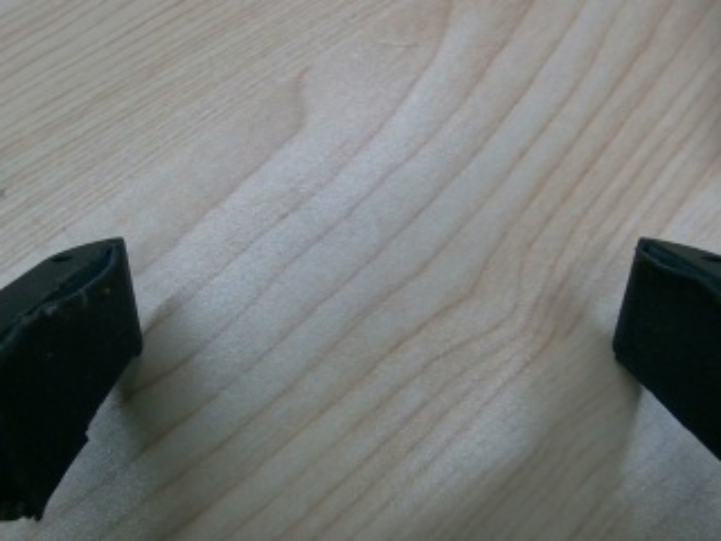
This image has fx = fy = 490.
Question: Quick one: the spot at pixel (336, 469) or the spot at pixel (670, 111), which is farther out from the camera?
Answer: the spot at pixel (670, 111)

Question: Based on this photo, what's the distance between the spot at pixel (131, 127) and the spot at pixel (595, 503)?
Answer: 123 millimetres

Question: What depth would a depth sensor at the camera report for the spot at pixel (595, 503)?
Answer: 86 millimetres

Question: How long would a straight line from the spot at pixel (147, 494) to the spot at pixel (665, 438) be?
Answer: 93 millimetres

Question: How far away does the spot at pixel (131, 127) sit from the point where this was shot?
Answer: 112 millimetres

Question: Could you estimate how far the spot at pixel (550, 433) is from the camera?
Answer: 90 millimetres

